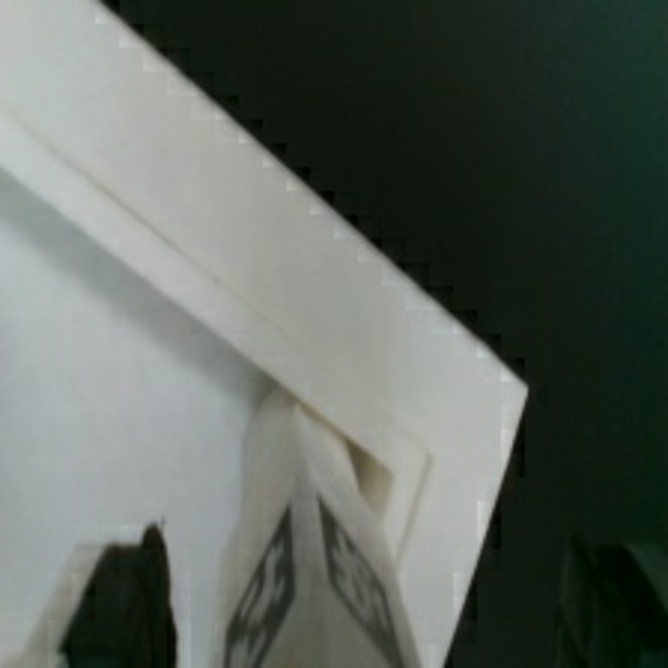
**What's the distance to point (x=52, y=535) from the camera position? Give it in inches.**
5.7 in

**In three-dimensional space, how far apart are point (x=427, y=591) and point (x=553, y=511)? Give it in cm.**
6.3 cm

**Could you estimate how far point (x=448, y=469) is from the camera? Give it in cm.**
13.1 cm

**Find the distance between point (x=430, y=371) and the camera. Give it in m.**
0.126 m

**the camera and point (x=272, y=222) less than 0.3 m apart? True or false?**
true

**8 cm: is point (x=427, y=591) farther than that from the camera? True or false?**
true

